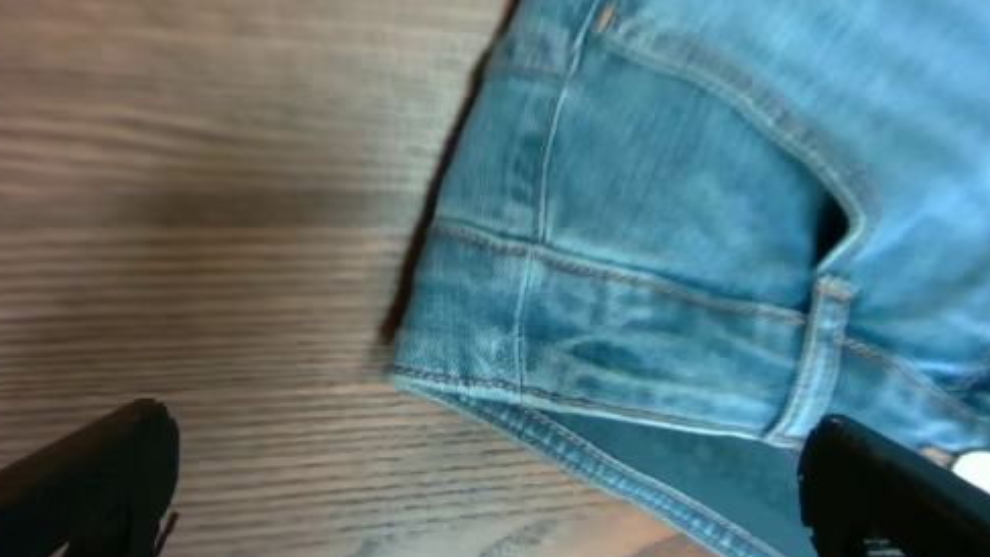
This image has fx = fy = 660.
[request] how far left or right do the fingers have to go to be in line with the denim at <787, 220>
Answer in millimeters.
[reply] 87 mm right
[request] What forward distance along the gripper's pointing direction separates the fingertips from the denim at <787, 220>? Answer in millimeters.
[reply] 101 mm
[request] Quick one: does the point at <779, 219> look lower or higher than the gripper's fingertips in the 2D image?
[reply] higher
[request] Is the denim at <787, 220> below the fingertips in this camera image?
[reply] no
